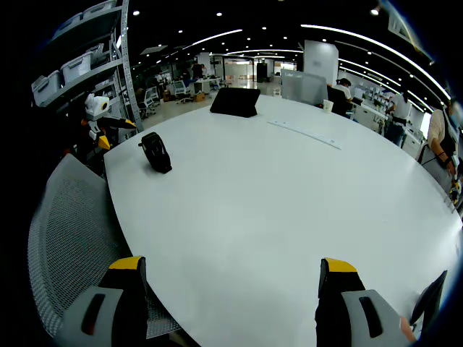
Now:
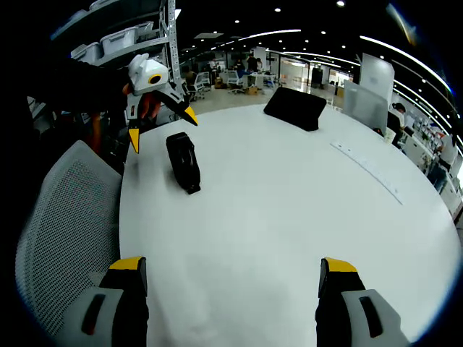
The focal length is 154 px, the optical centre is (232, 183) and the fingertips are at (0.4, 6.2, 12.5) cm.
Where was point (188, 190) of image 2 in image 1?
[163, 171]
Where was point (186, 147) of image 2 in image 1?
[157, 139]
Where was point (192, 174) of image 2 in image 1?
[164, 159]
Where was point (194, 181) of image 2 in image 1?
[166, 164]
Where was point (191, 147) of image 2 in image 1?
[160, 139]
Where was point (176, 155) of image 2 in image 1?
[151, 145]
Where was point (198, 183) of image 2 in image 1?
[170, 164]
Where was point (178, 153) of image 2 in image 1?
[151, 144]
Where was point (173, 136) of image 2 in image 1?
[145, 136]
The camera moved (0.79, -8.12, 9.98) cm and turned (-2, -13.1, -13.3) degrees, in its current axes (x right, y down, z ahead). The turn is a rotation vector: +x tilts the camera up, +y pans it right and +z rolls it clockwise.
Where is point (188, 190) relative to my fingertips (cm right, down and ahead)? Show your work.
Same point in image 1: (163, 171)
Lens distortion: too large to triangulate
Estimated depth ≈ 26.7 cm
Right of the camera ≈ -7.9 cm
Down from the camera ≈ 1.2 cm
Offset = (right, down, depth) - fingertips = (-7.9, 1.2, 26.7) - (0.4, 6.2, 12.5) = (-8.3, -5.0, 14.2) cm
Would closing now pinch that exact spot? no
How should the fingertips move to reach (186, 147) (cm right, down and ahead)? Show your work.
Same point in image 1: (157, 139)
Lens distortion: too large to triangulate
Estimated depth ≈ 25.3 cm
Right of the camera ≈ -8.0 cm
Down from the camera ≈ -6.4 cm
Offset = (right, down, depth) - fingertips = (-8.0, -6.4, 25.3) - (0.4, 6.2, 12.5) = (-8.4, -12.6, 12.8) cm
Would closing now pinch that exact spot? no
